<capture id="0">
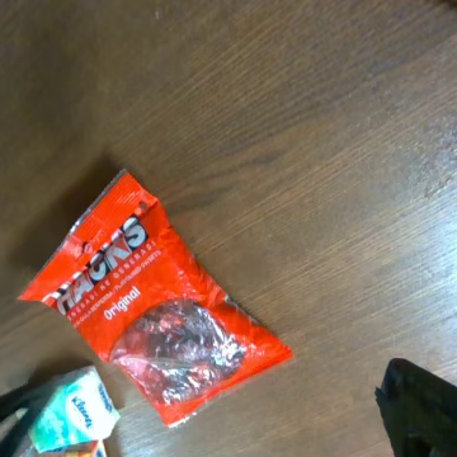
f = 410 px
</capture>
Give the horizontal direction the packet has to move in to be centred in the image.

right

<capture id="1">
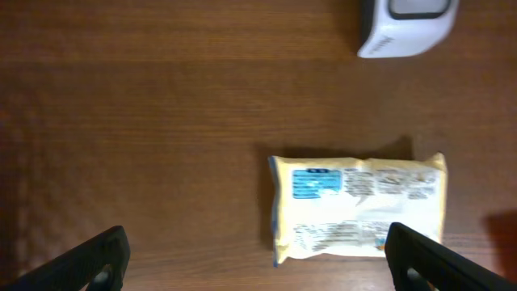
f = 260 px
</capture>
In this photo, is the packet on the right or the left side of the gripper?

right

